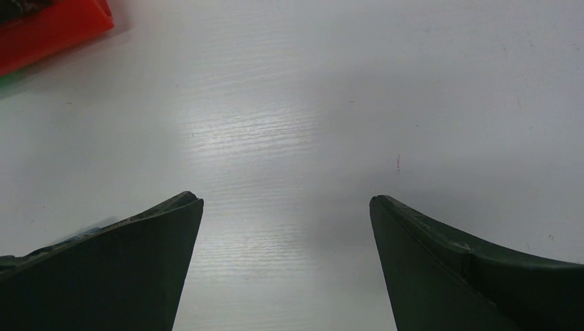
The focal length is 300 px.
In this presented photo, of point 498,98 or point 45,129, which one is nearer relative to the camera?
point 498,98

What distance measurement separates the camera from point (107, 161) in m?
0.278

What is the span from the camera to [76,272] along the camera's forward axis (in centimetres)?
6.3

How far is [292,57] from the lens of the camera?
26.0 cm

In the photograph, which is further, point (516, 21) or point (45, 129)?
point (45, 129)

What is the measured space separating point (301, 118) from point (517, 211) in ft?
0.645

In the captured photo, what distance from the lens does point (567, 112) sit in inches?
9.45

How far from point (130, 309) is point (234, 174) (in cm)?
18.6

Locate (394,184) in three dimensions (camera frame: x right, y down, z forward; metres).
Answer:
(0.090, 0.017, 0.254)

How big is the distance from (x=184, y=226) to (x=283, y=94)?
0.166 meters

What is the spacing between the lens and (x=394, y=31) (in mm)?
252

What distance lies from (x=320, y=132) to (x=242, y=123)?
0.070m

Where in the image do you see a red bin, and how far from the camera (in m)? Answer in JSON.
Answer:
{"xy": [48, 28], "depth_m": 0.242}

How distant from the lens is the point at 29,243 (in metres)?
0.288

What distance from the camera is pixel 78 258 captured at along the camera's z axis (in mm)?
66

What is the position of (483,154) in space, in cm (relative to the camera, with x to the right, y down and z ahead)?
(16.2, -0.8, 24.7)

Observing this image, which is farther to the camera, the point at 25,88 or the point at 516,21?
the point at 25,88

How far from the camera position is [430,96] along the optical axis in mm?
250
